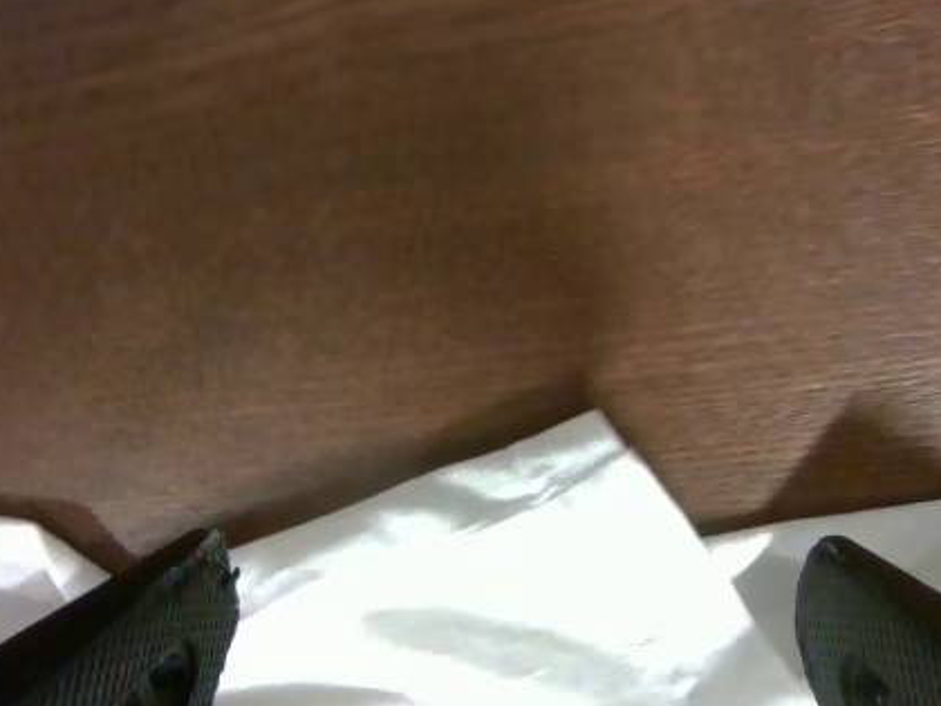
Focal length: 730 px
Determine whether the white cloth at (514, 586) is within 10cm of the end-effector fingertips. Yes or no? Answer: Yes.
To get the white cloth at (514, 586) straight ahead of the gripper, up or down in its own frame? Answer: Down.
